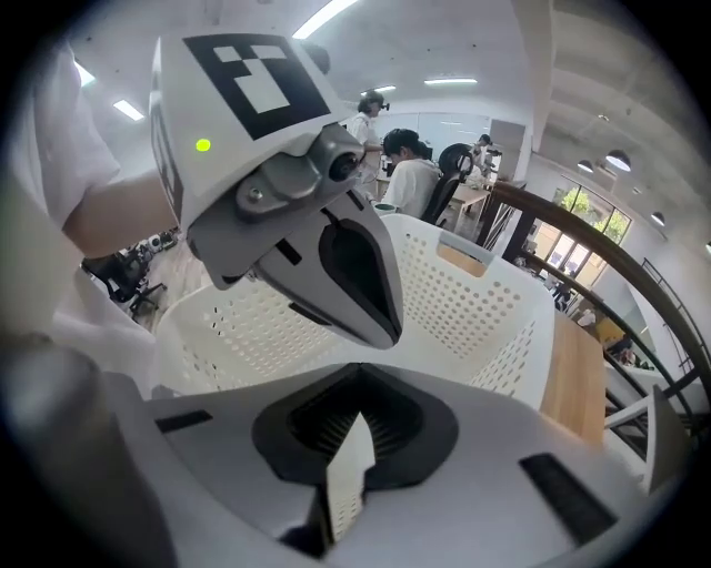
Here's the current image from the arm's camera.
depth of pixel 402,163 ... 31.1 in.
closer to viewer pixel 247,296 vs pixel 411,169 ... Pixel 247,296.
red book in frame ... No.
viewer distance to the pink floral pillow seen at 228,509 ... No pink floral pillow in this image.
